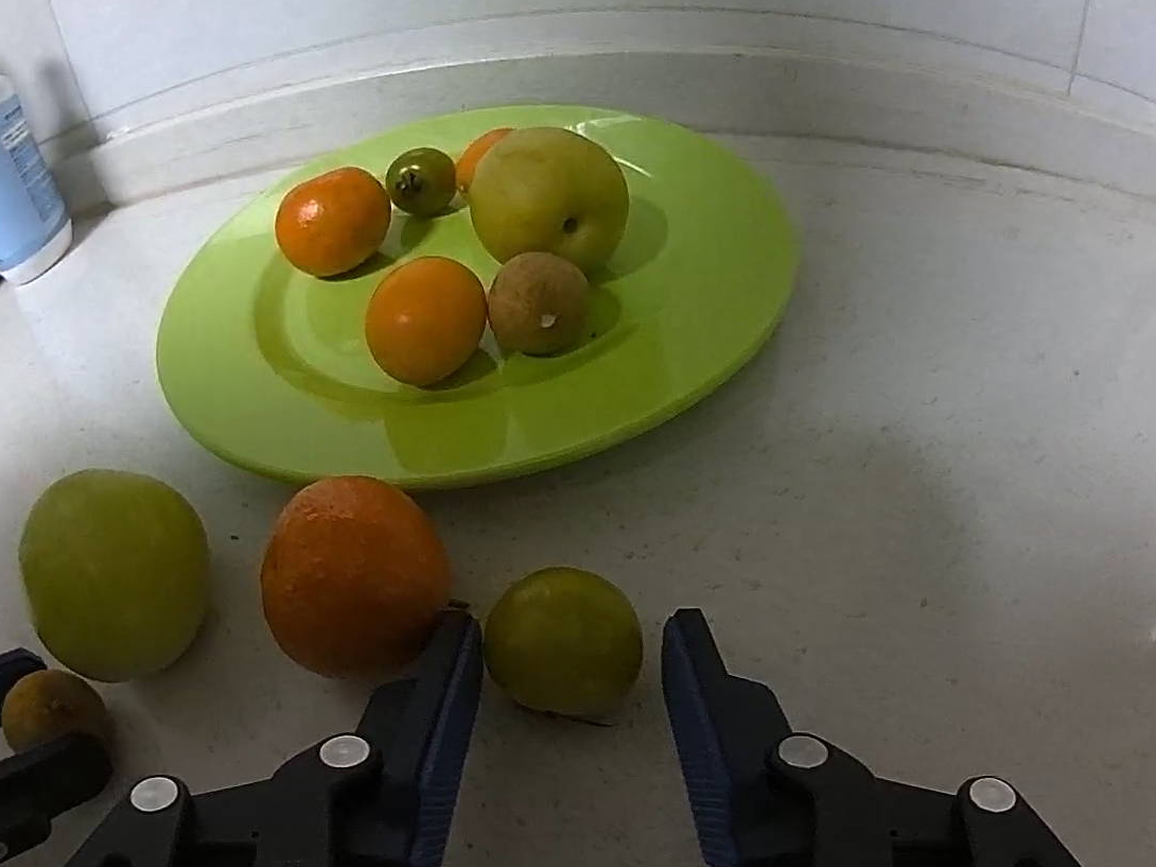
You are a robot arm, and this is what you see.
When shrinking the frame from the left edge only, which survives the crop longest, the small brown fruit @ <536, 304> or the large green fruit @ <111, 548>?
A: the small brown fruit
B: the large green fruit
A
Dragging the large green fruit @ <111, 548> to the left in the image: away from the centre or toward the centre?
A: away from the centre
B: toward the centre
A
